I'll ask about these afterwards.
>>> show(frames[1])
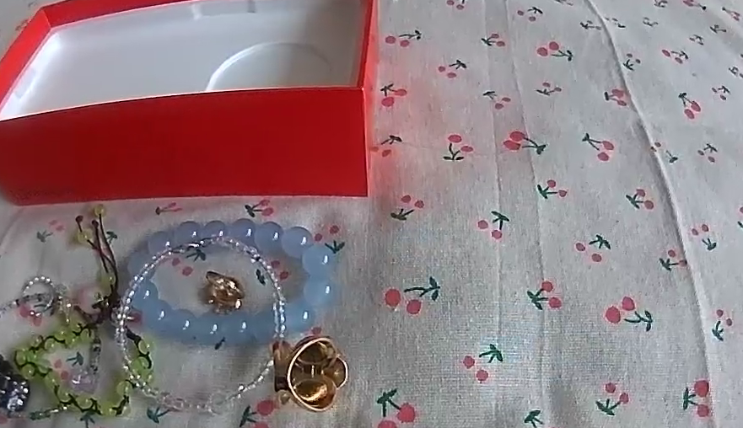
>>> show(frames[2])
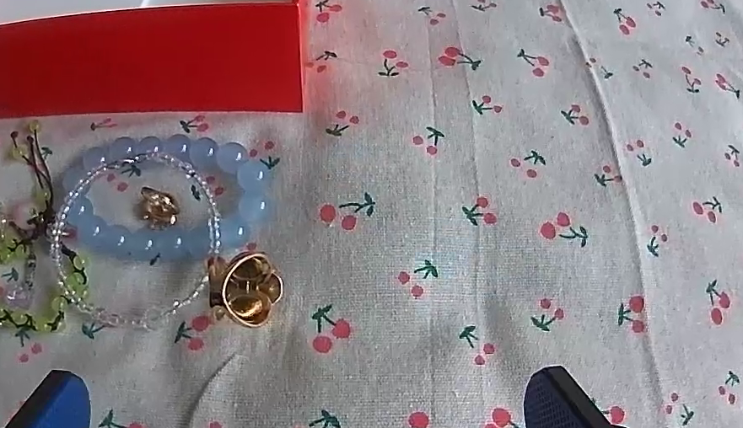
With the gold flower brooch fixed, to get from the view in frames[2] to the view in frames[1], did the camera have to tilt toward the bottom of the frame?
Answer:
No.
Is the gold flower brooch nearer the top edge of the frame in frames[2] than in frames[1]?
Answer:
Yes.
